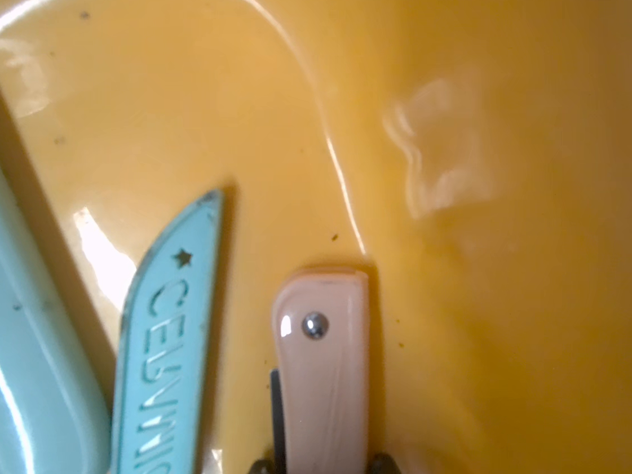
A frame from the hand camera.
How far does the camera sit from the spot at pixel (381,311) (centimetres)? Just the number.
9.1
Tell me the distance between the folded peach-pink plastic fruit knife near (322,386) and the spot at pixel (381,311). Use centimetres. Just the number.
2.2
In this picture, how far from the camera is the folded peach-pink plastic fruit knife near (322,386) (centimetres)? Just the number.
8.0
